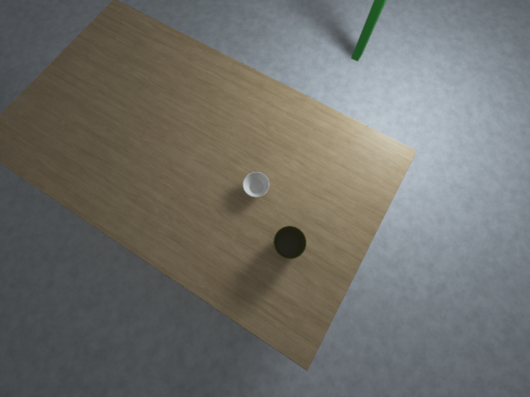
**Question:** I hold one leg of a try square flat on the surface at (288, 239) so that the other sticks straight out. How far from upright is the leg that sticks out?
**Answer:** Roughly 0°.

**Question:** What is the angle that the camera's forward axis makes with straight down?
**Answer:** Roughly 15°.

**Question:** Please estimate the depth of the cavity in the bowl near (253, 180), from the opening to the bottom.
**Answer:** Roughly 1.6 inches.

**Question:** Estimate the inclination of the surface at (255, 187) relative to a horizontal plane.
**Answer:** Roughly 1°.

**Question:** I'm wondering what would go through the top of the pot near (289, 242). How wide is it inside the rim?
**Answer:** Roughly 4.8 inches.

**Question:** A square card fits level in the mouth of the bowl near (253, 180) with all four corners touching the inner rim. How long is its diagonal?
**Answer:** Roughly 4.3 inches.

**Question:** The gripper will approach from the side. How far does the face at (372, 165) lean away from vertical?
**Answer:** Roughly 90°.

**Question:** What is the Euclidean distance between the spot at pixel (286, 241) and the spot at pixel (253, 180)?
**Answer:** Roughly 12.1 inches.

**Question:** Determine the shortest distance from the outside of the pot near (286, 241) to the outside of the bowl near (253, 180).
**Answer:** Roughly 6.6 inches.

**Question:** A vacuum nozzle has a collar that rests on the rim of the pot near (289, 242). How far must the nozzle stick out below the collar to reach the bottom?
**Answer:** Roughly 3.8 inches.

